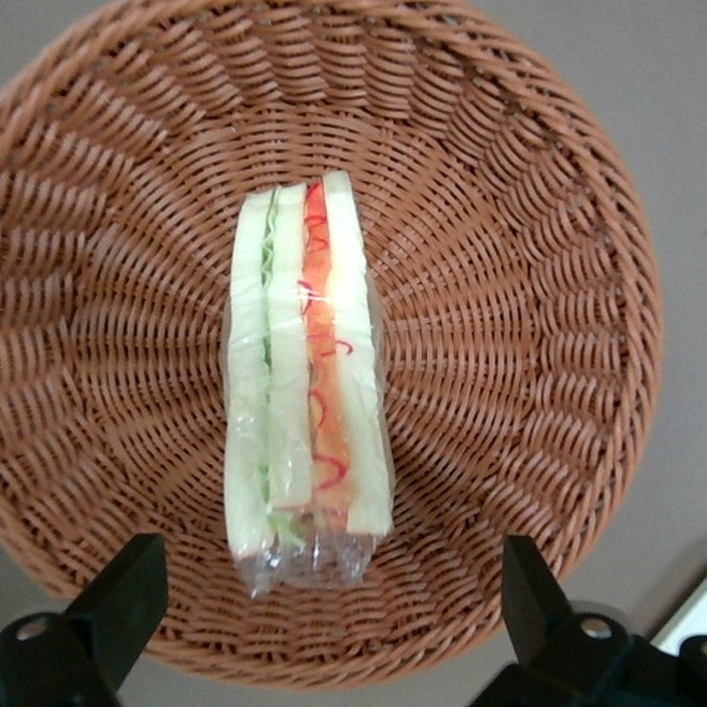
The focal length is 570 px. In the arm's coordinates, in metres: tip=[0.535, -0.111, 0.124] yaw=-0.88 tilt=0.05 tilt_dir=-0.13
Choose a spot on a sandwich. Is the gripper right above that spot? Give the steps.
Sandwich: pixel (308, 374)
Going straight down, the gripper lands at: (338, 541)
Error right in the picture ~ -0.009 m
Error up in the picture ~ 0.046 m
Picture right, in the arm's axes = (cos(yaw), sin(yaw)) = (cos(-0.88), sin(-0.88)) = (0.637, -0.771)
Picture up, in the arm's axes = (-sin(yaw), cos(yaw)) = (0.771, 0.637)
Move = error right * picture right + error up * picture up = -0.009 * (0.637, -0.771) + 0.046 * (0.771, 0.637) = (0.030, 0.036) m
Target = tip + move = (0.535, -0.111) + (0.030, 0.036) = (0.565, -0.075) m
Length of the move = sqrt(0.030**2 + 0.036**2) = 0.047 m
Lined up (within 0.02 m)? 0.047 >= 0.02, so no
